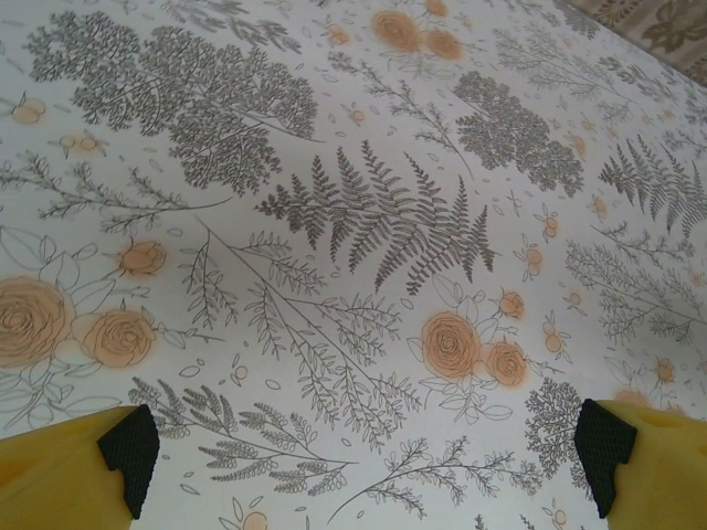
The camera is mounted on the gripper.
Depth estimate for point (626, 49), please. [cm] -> 44.6 cm
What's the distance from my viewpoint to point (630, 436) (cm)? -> 7.6 cm
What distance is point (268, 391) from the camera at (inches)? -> 8.4 in
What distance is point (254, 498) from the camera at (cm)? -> 19.5 cm
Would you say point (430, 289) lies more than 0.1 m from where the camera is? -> yep
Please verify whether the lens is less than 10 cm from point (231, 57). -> nope
